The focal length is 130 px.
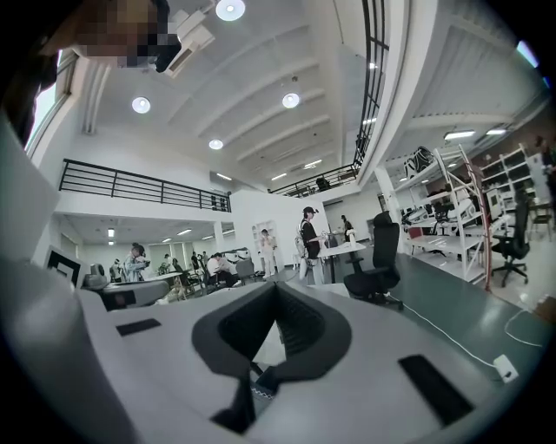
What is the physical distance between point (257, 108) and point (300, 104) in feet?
5.419

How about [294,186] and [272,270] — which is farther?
[294,186]

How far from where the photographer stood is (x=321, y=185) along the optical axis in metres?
5.725

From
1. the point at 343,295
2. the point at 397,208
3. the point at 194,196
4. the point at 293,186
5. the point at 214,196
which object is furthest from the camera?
the point at 293,186

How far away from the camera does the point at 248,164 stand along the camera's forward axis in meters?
7.389

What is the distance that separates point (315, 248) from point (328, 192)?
148.80 inches

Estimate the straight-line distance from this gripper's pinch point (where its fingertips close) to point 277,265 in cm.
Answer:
445.8

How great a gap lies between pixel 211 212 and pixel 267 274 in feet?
10.368

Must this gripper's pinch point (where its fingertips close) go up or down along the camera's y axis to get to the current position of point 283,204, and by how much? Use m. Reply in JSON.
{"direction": "up", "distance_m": 0.616}

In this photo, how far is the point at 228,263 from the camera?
391.2 centimetres

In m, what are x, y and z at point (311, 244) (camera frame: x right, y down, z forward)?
(0.553, 0.412, 2.153)

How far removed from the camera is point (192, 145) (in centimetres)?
459.2

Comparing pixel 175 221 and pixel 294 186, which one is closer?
pixel 175 221

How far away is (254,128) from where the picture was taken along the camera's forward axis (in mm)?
5013

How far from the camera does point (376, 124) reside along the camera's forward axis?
1795 millimetres

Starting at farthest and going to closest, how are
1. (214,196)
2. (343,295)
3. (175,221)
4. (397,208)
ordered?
(214,196) > (175,221) > (397,208) > (343,295)

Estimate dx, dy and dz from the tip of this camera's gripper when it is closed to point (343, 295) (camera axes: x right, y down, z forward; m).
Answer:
(0.364, 0.364, 0.514)

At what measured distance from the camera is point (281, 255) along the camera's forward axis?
464.7cm

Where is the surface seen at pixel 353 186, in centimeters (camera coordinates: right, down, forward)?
(302.5, -134.0, 483.1)

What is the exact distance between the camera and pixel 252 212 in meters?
5.149

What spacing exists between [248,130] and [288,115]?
6.090ft

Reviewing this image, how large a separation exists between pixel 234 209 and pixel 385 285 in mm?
5587

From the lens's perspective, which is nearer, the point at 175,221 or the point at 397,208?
the point at 397,208

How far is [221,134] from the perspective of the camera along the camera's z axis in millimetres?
4840

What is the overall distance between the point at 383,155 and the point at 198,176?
20.246 feet

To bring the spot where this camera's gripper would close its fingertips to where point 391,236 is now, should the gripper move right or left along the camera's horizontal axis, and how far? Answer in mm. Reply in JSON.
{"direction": "right", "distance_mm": 1158}

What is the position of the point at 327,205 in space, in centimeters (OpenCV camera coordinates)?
(220.1, -65.7, 562.8)
